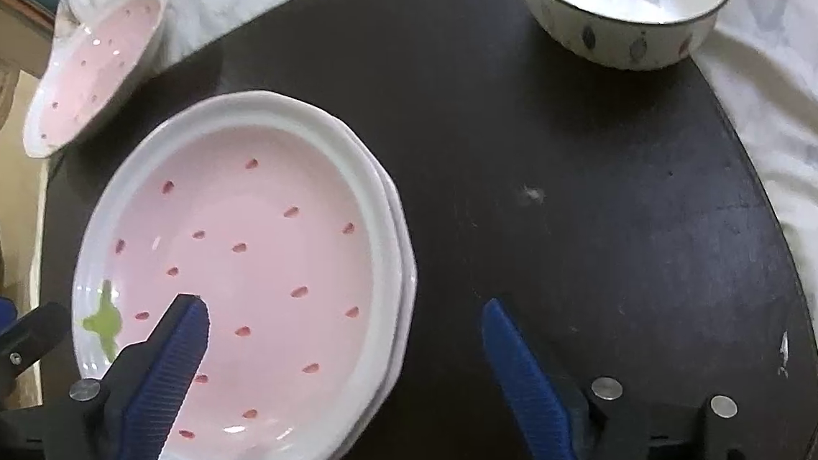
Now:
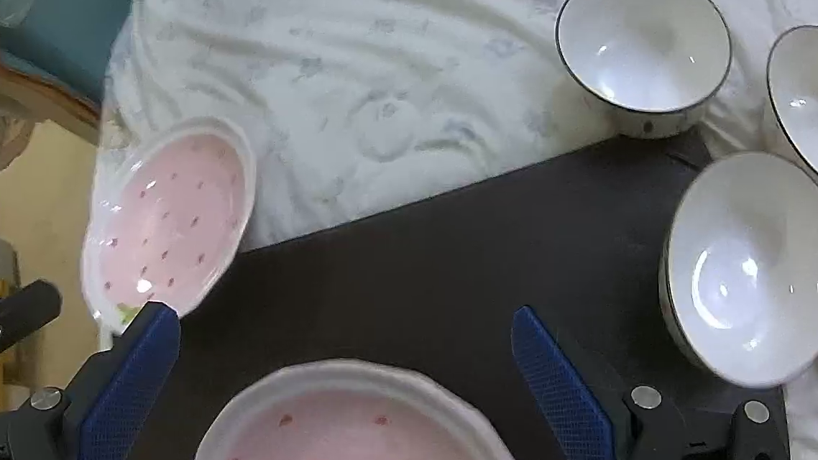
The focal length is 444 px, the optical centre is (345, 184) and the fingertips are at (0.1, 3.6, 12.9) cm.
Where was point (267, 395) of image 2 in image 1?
[148, 158]
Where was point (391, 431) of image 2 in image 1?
[263, 174]
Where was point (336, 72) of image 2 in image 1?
out of view
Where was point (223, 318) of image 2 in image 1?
[129, 125]
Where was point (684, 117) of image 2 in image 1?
out of view
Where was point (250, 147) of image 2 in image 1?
out of view
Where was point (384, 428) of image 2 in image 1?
[256, 171]
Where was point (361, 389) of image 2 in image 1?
[230, 125]
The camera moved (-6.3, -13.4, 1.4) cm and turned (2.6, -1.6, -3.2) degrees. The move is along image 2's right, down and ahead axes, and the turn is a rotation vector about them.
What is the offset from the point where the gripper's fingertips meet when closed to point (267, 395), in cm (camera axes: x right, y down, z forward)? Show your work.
In image 1: (148, 158)
Lens distortion: too large to triangulate
Estimated depth ≈ 23.5 cm
Right of the camera ≈ -4.5 cm
Down from the camera ≈ 12.3 cm
Offset = (right, down, depth) − fingertips = (-4.5, 12.3, 23.5) − (0.1, 3.6, 12.9) = (-4.6, 8.7, 10.6) cm
Would the fingertips close on that exact spot? no
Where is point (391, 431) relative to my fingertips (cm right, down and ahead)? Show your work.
In image 1: (263, 174)
Lens distortion: too large to triangulate
Estimated depth ≈ 21.9 cm
Right of the camera ≈ 2.6 cm
Down from the camera ≈ 13.7 cm
Offset = (right, down, depth) − fingertips = (2.6, 13.7, 21.9) − (0.1, 3.6, 12.9) = (2.5, 10.1, 9.0) cm
Would the fingertips close on that exact spot? no
